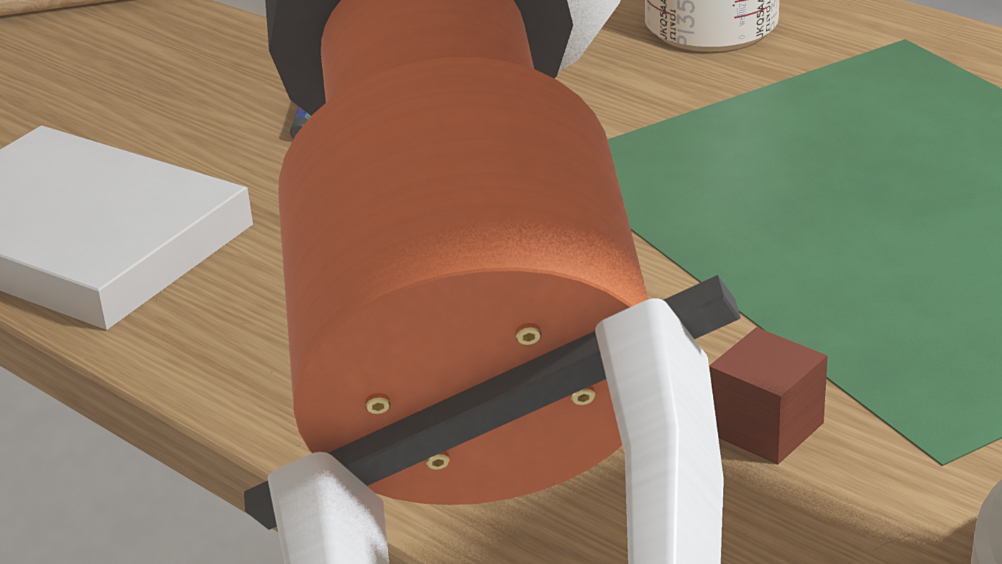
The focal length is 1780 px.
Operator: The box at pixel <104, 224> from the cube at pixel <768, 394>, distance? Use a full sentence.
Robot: A string stretched from the box at pixel <104, 224> to the cube at pixel <768, 394> would measure 329 mm.
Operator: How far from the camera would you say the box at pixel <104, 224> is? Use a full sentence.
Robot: The box at pixel <104, 224> is at a depth of 826 mm.
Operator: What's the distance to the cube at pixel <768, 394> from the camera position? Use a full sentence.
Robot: The cube at pixel <768, 394> appears at a camera distance of 674 mm.
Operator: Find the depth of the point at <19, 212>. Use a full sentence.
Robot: The estimated depth of the point at <19, 212> from the camera is 839 mm.
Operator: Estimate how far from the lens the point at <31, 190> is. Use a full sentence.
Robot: The camera is separated from the point at <31, 190> by 857 mm.
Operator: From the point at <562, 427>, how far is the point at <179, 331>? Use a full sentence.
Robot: The straight-line distance between the point at <562, 427> and the point at <179, 331> is 448 mm.
